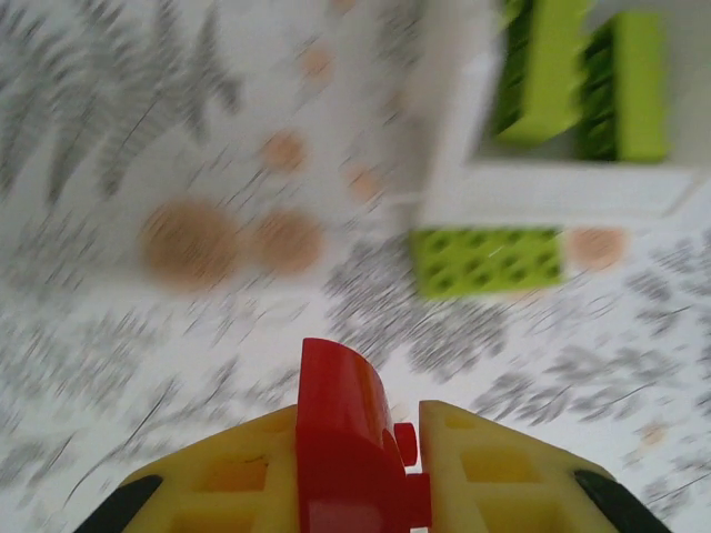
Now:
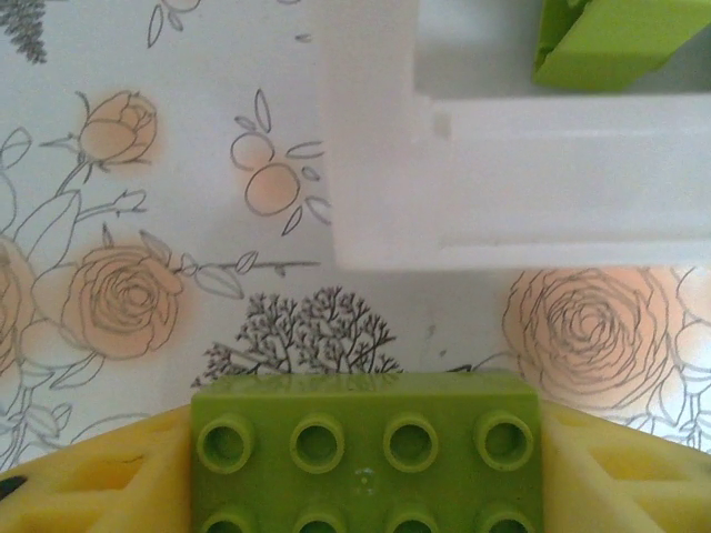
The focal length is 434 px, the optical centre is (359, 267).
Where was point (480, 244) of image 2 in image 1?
[476, 214]
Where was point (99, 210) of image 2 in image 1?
[272, 195]
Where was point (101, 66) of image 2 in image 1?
[271, 117]
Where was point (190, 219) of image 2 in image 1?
[321, 201]
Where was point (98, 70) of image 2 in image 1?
[270, 119]
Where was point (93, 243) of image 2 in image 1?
[269, 213]
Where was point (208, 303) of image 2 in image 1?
[331, 245]
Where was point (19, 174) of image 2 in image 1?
[226, 174]
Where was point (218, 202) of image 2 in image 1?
[336, 193]
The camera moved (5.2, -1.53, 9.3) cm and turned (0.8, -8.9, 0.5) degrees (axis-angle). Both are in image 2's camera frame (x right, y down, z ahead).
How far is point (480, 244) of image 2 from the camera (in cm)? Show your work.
Same point in image 1: (476, 214)
Lens distortion: small
Without the rotation = (476, 214) rotated by (-0.8, 8.9, -0.5) degrees = (551, 216)
Shift in x = 551 - 480 = 71 px
Pixels from centre = 551 - 359 = 192 px
Depth = (focal length * move right - pixels from centre * move ahead) / shift = (434 * 5.2 - 192 * 9.3) / 71 = (2256.8 - 1785.6) / 71 = 471.2 / 71 = 6.6 cm
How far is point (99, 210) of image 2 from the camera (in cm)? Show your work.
Same point in image 1: (272, 195)
Lens distortion: small
Without the rotation = (272, 195) rotated by (-0.8, 8.9, -0.5) degrees = (340, 203)
Shift in x = 340 - 99 = 241 px
Pixels from centre = 340 - 359 = -19 px
Depth = (focal length * move right - pixels from centre * move ahead) / shift = (434 * 5.2 - (-19) * 9.3) / 241 = (2256.8 - (-176.7)) / 241 = 2433.5 / 241 = 10.1 cm
